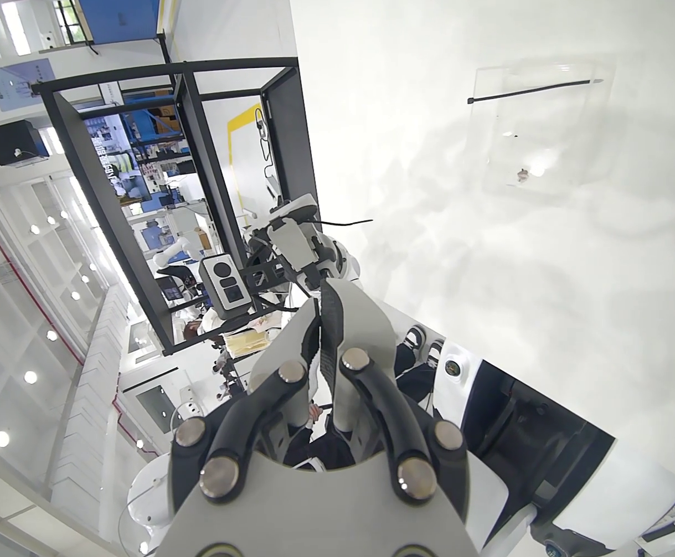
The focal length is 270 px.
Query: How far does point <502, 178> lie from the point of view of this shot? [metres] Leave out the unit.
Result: 0.28
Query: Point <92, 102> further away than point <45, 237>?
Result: No.
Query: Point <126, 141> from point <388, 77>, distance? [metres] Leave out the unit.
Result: 4.48
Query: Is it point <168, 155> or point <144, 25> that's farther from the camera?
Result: point <168, 155>
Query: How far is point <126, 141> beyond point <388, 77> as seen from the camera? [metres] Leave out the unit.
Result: 3.03
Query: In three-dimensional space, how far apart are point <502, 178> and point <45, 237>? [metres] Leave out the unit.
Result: 6.04
